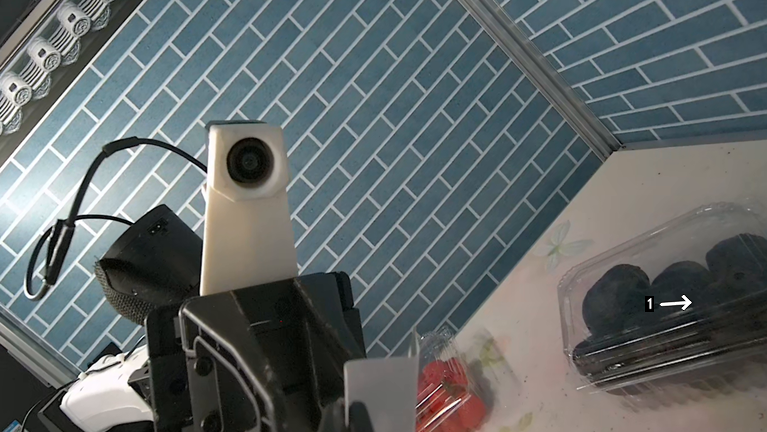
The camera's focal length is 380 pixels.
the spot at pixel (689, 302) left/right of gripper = Right.
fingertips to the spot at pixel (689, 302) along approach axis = 205 millimeters.
